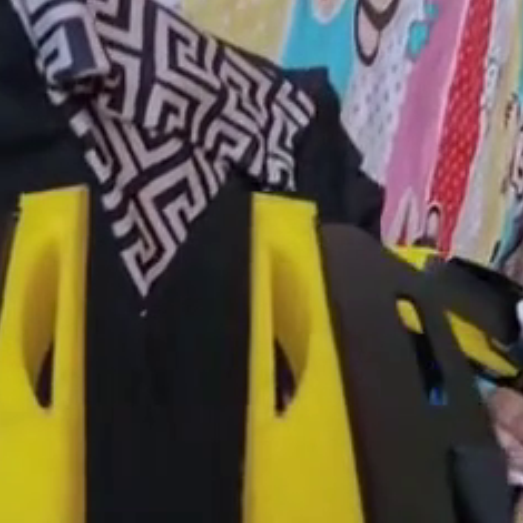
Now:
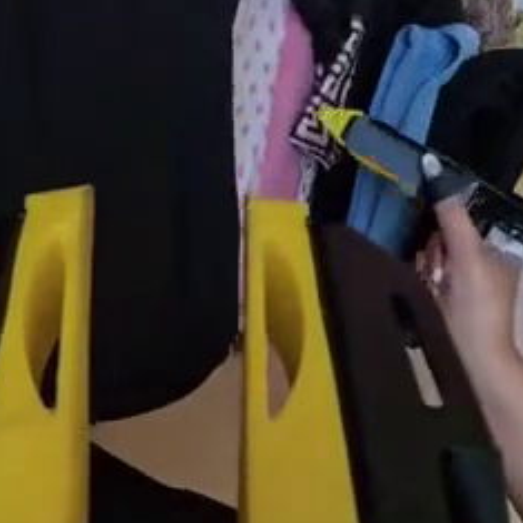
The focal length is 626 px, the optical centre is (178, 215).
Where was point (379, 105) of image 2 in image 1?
hidden
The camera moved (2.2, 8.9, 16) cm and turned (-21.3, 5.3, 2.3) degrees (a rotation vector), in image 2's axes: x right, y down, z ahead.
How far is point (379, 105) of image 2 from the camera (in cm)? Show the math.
Match in image 1: hidden, so can't triangulate
Estimated depth ≈ 52.2 cm
